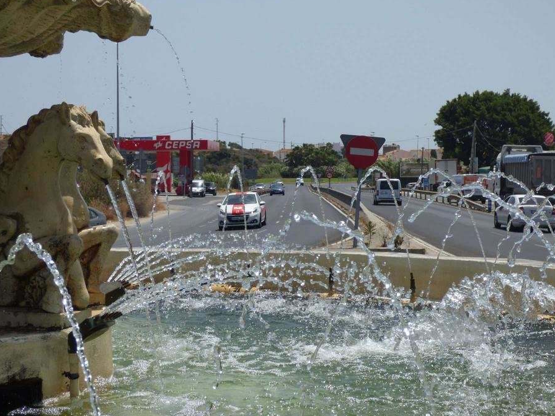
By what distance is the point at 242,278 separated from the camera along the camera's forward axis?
1075 cm

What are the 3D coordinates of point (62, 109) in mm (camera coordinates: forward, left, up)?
(5357, 1527, 702)

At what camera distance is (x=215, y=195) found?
3053 inches

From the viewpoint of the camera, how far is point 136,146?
7420 centimetres

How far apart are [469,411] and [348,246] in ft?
50.5

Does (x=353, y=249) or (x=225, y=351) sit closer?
(x=225, y=351)

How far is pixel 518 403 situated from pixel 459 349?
179 centimetres

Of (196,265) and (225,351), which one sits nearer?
(225,351)

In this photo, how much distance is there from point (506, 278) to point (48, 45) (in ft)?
19.1

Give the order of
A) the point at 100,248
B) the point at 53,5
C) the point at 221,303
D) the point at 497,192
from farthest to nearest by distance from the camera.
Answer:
the point at 497,192 → the point at 221,303 → the point at 100,248 → the point at 53,5

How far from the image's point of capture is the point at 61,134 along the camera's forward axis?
5.37m

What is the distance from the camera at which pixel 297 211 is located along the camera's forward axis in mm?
41785

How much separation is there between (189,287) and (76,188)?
4.60m

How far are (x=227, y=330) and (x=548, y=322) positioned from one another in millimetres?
3684

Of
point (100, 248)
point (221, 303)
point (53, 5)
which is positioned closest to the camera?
point (53, 5)

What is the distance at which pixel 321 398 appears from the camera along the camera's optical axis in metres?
5.87

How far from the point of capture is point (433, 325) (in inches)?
339

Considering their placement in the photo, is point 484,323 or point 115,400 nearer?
point 115,400

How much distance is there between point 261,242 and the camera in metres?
20.0

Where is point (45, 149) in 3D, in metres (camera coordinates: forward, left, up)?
(5.39, 1.66, 0.42)

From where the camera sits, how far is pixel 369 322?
891cm

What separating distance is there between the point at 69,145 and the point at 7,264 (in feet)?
3.11

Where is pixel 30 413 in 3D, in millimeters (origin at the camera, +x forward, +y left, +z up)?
(5158, 1695, -1410)
